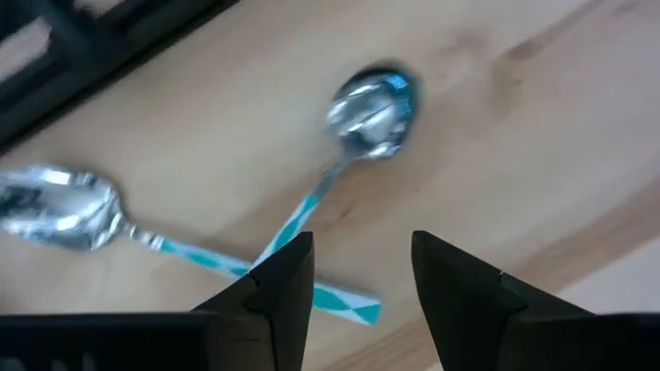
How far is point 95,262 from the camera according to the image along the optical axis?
0.19m

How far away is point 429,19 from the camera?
0.573 feet

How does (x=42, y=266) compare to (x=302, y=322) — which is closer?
(x=302, y=322)

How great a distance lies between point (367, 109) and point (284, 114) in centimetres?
4.5

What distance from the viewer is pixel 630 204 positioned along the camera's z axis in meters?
0.18

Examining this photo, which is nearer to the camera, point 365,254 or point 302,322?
point 302,322

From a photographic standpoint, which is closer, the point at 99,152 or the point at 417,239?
the point at 417,239

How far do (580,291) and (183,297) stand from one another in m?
0.23

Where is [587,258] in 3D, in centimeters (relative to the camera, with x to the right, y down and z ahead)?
(14.3, 3.9, 18.6)

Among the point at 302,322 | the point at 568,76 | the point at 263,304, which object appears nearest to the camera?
the point at 263,304

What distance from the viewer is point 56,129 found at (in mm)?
180

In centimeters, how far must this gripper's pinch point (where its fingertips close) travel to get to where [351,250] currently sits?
7.8

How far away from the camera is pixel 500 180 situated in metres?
0.18

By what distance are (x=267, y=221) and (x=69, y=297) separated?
12.3 centimetres

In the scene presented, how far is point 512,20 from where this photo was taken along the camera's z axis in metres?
0.17

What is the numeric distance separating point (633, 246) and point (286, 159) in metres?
0.20

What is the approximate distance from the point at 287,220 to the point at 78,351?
14.9 centimetres

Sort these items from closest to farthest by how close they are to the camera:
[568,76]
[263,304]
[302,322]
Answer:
[263,304] → [302,322] → [568,76]

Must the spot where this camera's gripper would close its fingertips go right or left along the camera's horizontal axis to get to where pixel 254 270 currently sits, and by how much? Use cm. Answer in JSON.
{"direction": "left", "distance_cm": 2.8}

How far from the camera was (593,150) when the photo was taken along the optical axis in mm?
181

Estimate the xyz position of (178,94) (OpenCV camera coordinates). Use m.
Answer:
(-0.083, -0.051, 0.178)

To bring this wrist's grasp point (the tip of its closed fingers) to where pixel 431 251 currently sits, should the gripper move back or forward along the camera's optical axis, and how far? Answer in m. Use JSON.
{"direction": "back", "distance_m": 0.021}

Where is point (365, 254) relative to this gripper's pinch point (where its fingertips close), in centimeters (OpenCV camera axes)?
(0.8, 1.7, 7.6)

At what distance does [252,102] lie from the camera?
0.18 m

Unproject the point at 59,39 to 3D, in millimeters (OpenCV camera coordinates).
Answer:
(-122, -67, 147)

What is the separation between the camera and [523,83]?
0.18 meters

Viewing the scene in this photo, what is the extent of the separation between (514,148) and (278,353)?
169 millimetres
